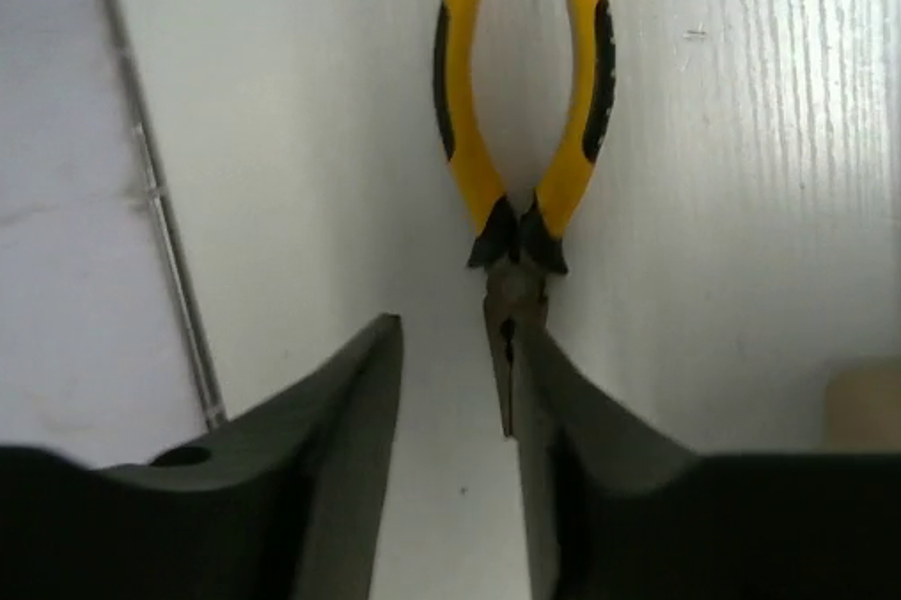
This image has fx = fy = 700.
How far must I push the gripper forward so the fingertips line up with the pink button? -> I can't spot any pink button.
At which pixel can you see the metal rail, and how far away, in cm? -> column 149, row 173, 27.0 cm
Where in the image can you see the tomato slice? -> There isn't a tomato slice in this view.
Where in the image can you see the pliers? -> column 462, row 102
